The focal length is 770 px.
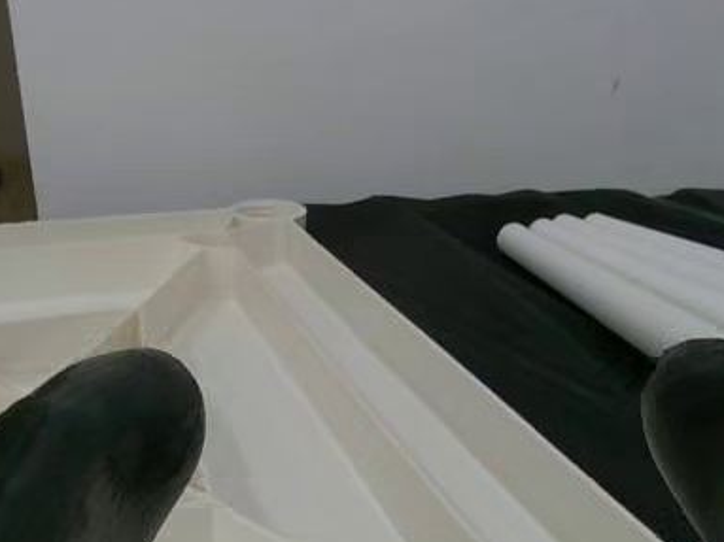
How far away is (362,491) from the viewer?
0.276 meters

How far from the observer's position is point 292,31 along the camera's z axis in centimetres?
61.6

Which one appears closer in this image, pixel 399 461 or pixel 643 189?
pixel 399 461

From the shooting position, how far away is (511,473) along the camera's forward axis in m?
0.265

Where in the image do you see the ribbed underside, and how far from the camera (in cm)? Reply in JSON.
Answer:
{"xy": [316, 440], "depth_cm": 30.5}

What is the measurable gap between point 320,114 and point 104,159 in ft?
0.579

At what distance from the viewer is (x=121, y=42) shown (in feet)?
1.878

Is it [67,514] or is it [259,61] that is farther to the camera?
[259,61]

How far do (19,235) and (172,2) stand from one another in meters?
0.219

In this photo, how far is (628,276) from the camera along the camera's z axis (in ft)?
1.628

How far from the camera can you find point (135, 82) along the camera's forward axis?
0.584m

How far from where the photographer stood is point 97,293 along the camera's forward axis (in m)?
0.442

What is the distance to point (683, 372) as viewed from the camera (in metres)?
0.094

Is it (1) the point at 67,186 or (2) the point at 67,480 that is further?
(1) the point at 67,186

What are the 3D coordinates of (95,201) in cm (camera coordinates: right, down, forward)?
(-20.7, -5.4, 60.0)

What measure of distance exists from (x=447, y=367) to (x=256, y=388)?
0.285ft

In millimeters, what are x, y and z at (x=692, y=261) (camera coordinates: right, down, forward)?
(222, -6, 516)

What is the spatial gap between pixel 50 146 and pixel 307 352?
33.1 centimetres
